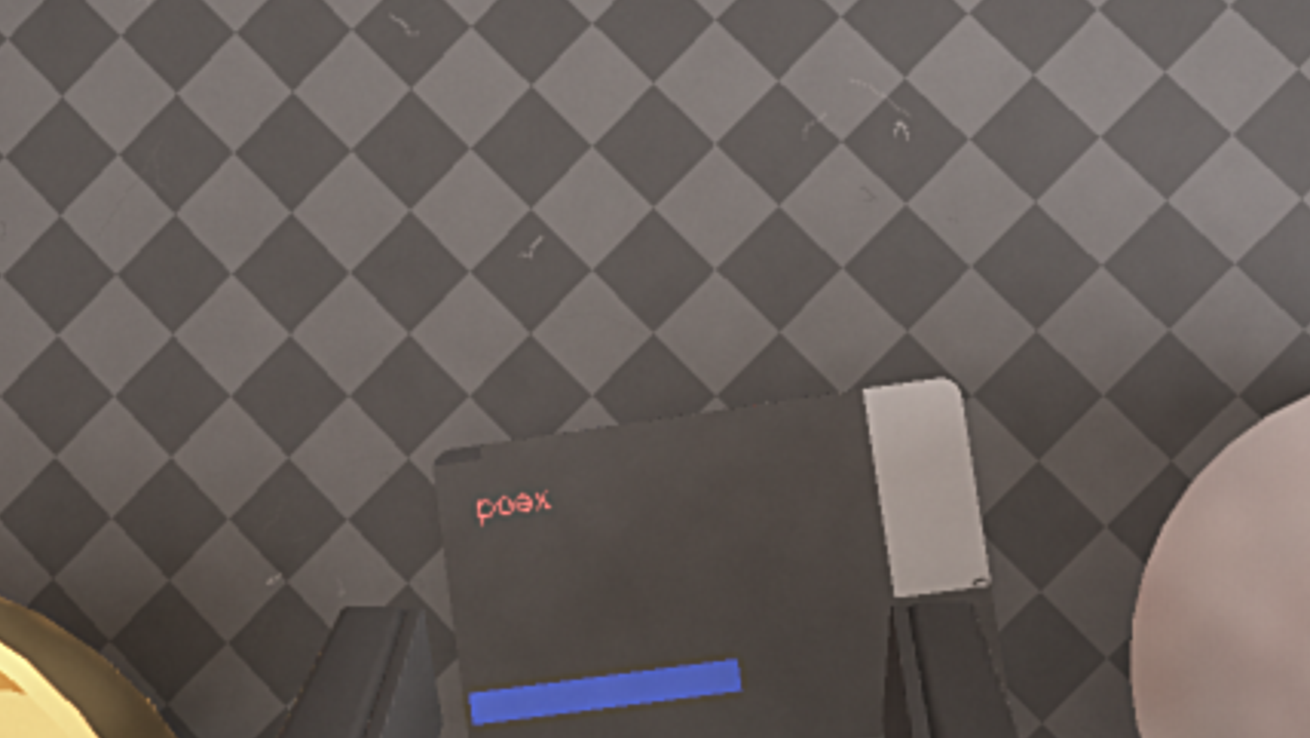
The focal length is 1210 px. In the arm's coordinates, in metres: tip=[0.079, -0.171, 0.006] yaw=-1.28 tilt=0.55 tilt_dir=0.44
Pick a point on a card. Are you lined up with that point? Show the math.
Card: at (702, 577)
Spot straight below the gripper: (700, 600)
Error right in the image ≈ 0.000 m
Error up in the image ≈ 0.004 m
Image right, in the arm's axes = (cos(yaw), sin(yaw)) = (cos(-1.28), sin(-1.28)) = (0.287, -0.958)
Image up, in the arm's axes = (-sin(yaw), cos(yaw)) = (0.958, 0.287)
Move = error right · image right + error up · image up = 0.000 · (0.287, -0.958) + 0.004 · (0.958, 0.287) = (0.004, 0.001) m
New position = tip + move = (0.079, -0.171) + (0.004, 0.001) = (0.083, -0.170) m
Length of the move = √(0.004² + 0.001²) = 0.004 m
Lined up (within 0.02 m)? 0.004 < 0.02, so yes
